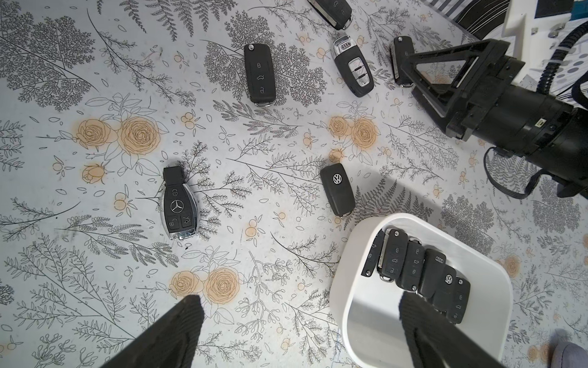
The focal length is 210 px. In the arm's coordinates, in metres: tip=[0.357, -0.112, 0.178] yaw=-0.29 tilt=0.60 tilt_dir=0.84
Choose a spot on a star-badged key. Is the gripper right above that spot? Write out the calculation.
Star-badged key: at (178, 204)
Spot straight below the gripper: (259, 238)
Offset right in the picture ~ -0.087 m
Offset up in the picture ~ 0.040 m
Picture right, in the arm's axes = (cos(yaw), sin(yaw)) = (cos(-0.29), sin(-0.29)) = (0.958, -0.286)
Picture up, in the arm's axes = (-sin(yaw), cos(yaw)) = (0.286, 0.958)
Move = offset right * picture right + offset up * picture up = -0.087 * (0.958, -0.286) + 0.040 * (0.286, 0.958) = (-0.072, 0.063) m
Target = tip + move = (0.357, -0.112) + (-0.072, 0.063) = (0.285, -0.049) m
Distance to move = sqrt((-0.072)**2 + 0.063**2) = 0.096 m
Lined up (within 0.02 m)? 0.096 >= 0.02, so no
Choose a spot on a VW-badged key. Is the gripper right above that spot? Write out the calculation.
VW-badged key: at (337, 189)
Spot straight below the gripper: (259, 238)
Offset right in the picture ~ 0.099 m
Offset up in the picture ~ 0.056 m
Picture right, in the arm's axes = (cos(yaw), sin(yaw)) = (cos(-0.29), sin(-0.29)) = (0.958, -0.286)
Picture up, in the arm's axes = (-sin(yaw), cos(yaw)) = (0.286, 0.958)
Move = offset right * picture right + offset up * picture up = 0.099 * (0.958, -0.286) + 0.056 * (0.286, 0.958) = (0.111, 0.025) m
Target = tip + move = (0.357, -0.112) + (0.111, 0.025) = (0.468, -0.087) m
Distance to move = sqrt(0.111**2 + 0.025**2) = 0.114 m
Lined up (within 0.02 m)? 0.114 >= 0.02, so no
